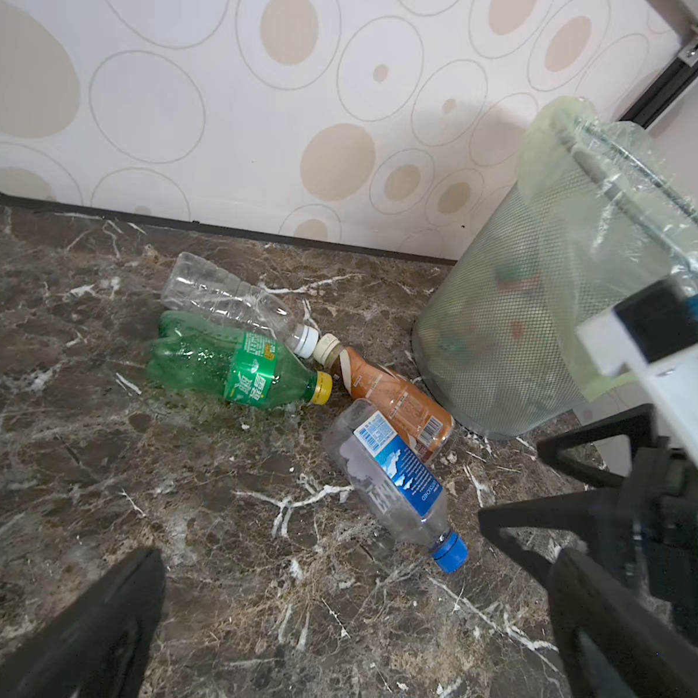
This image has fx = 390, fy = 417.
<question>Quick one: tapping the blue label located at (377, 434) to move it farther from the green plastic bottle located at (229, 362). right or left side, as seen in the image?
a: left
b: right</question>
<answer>a</answer>
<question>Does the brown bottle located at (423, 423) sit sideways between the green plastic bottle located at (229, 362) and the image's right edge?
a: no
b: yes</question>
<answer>b</answer>
